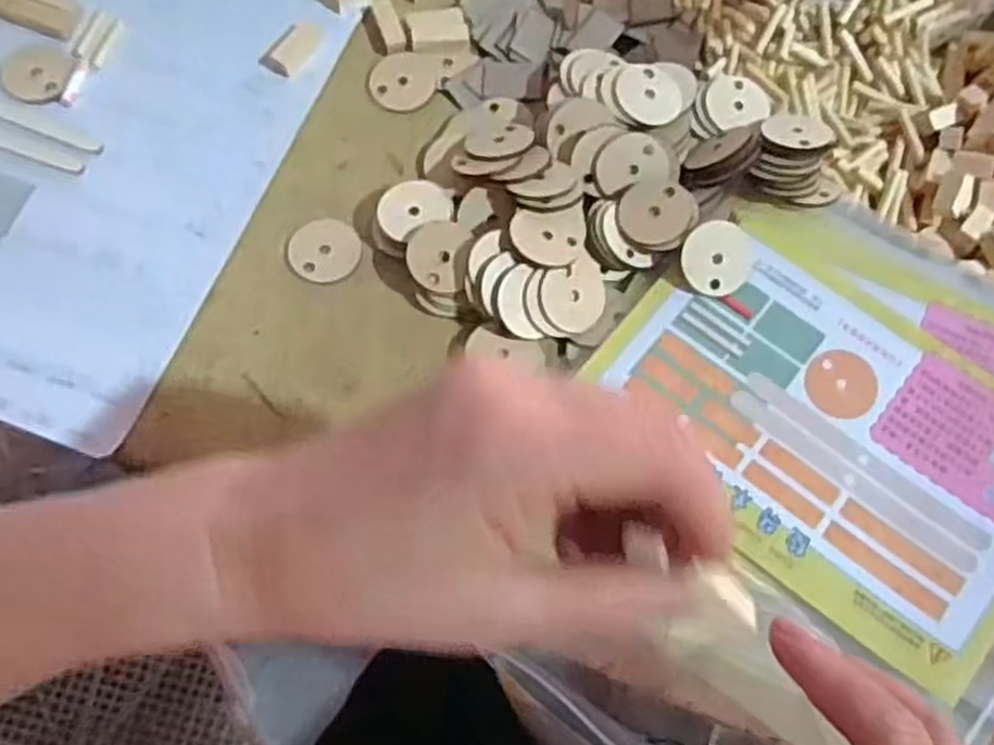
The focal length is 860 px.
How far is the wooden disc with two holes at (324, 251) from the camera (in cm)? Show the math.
Endpoints: (284, 250), (364, 250)
Actual size ≈ 3.8 cm
Size in the image = 364 - 284 = 80 px
Distance from the camera = focal length * actual size / size in the image = 860 * 3.8 / 80 = 40.9 cm
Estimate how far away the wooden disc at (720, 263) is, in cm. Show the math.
Endpoints: (716, 219), (716, 298)
Actual size ≈ 3.7 cm
Size in the image = 298 - 219 = 79 px
Distance from the camera = focal length * actual size / size in the image = 860 * 3.7 / 79 = 40.3 cm
